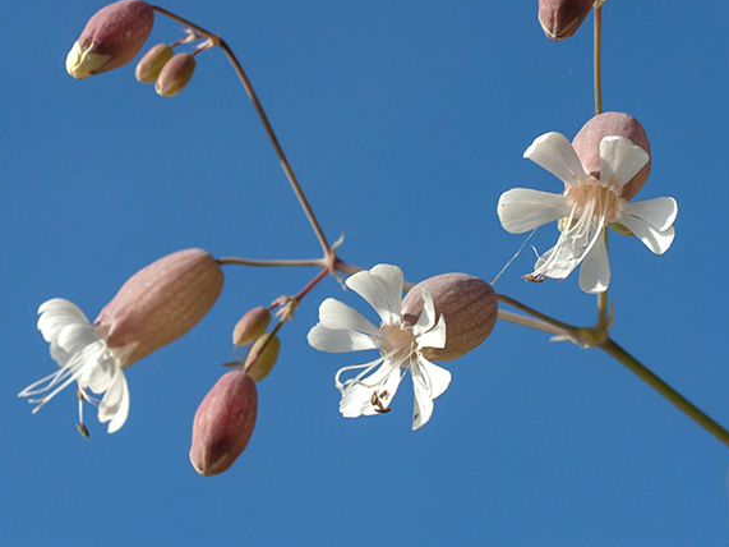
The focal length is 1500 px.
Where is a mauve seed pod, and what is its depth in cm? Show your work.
Pixel: (161, 304)
Endpoints: (107, 345), (216, 261)
Span in pixels = √((216 − 107)² + (345 − 261)²) = 138 px
Physical span ≈ 1.5 cm
Depth = focal length × physical span ÷ span in pixels = 1500 × 1.5 ÷ 138 = 16.3 cm
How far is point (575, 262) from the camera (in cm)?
14.4
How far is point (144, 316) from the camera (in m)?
0.163
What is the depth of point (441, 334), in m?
0.139
